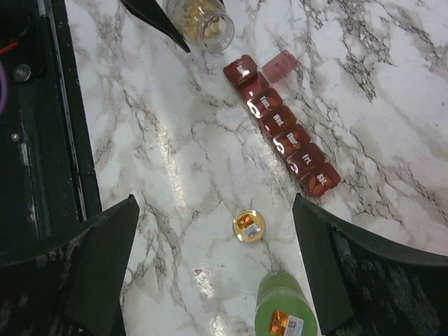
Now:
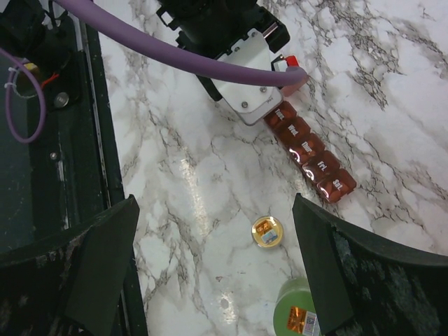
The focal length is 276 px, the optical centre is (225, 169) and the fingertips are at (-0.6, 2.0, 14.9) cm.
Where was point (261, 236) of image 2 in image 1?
[242, 230]
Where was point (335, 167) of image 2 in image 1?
[320, 161]
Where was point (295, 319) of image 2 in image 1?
[276, 323]
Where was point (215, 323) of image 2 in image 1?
[194, 316]
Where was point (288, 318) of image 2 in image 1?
[269, 321]
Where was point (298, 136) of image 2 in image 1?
[283, 127]
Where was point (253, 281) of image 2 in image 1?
[233, 275]
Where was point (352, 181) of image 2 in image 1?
[336, 176]
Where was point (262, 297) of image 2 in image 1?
[242, 291]
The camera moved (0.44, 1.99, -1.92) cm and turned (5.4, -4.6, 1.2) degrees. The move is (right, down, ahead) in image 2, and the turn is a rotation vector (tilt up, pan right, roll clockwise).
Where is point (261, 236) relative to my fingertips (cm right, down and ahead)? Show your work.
Same point in image 1: (242, 230)
Lens distortion: small
Without the rotation = (242, 230) rotated by (-5.4, 4.6, -1.2) degrees = (267, 258)
Disparity in y = 258 − 236 = 22 px
Pixels from centre = 258 − 169 = 89 px
Depth = (focal length × move down − pixels from centre × move ahead) ÷ disparity = (276 × 1.99 − 89 × (-1.92)) ÷ 22 = (549.24 − (-170.88)) ÷ 22 = 720.12 ÷ 22 = 32.7 cm
Right of the camera = (x − centre x) × depth ÷ focal length = (261 − 225) × 32.7 ÷ 276 = 4.3 cm
Down from the camera = (y − centre y) × depth ÷ focal length = (236 − 169) × 32.7 ÷ 276 = 7.9 cm
From the fingertips = (right, down, depth) − fingertips = (4.3, 7.9, 32.7) − (-0.6, 2.0, 14.9) = (4.9, 5.9, 17.8) cm
Between the fingers? no
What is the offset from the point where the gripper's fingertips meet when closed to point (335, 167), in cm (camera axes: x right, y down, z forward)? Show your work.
Same point in image 1: (320, 161)
Lens distortion: small
Without the rotation = (320, 161) rotated by (-5.4, 4.6, -1.2) degrees = (346, 185)
Disparity in y = 185 − 167 = 18 px
Pixels from centre = 185 − 169 = 16 px
Depth = (focal length × move down − pixels from centre × move ahead) ÷ disparity = (276 × 1.99 − 16 × (-1.92)) ÷ 18 = (549.24 − (-30.72)) ÷ 18 = 579.96 ÷ 18 = 32.2 cm
Right of the camera = (x − centre x) × depth ÷ focal length = (335 − 225) × 32.2 ÷ 276 = 12.8 cm
Down from the camera = (y − centre y) × depth ÷ focal length = (167 − 169) × 32.2 ÷ 276 = -0.2 cm
From the fingertips = (right, down, depth) − fingertips = (12.8, -0.2, 32.2) − (-0.6, 2.0, 14.9) = (13.4, -2.2, 17.3) cm
Between the fingers? no
